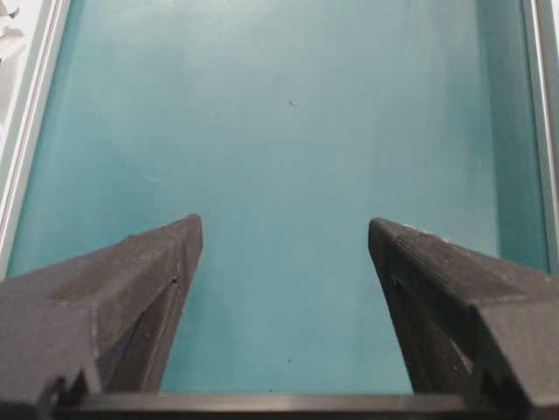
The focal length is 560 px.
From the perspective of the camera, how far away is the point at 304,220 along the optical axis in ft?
0.833

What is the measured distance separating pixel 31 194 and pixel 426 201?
18.2cm

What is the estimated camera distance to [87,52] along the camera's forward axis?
11.04 inches

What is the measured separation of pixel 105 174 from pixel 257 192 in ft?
0.234

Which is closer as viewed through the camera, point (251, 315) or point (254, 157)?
point (251, 315)

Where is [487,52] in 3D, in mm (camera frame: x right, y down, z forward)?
(113, -80, 286)

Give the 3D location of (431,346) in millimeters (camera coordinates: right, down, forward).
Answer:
(37, 32, 129)

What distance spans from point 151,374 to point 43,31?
19.2 centimetres

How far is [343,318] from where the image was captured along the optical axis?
0.786 ft

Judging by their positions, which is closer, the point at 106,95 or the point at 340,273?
the point at 340,273

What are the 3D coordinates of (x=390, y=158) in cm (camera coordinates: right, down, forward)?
(5.8, -2.3, 26.5)

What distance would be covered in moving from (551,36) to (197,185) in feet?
0.603

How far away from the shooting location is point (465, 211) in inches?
10.12

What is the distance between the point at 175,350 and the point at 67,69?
14.9 cm

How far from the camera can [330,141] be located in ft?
0.878

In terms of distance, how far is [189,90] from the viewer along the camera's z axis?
27.5 centimetres

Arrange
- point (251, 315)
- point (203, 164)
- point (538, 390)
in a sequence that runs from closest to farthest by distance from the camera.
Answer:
1. point (538, 390)
2. point (251, 315)
3. point (203, 164)

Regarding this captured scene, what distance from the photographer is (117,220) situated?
0.826ft

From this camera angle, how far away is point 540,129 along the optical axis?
0.866ft

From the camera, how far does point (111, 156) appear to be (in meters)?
0.262

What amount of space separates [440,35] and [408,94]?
4.1 centimetres

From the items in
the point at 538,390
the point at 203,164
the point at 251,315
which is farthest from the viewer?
the point at 203,164
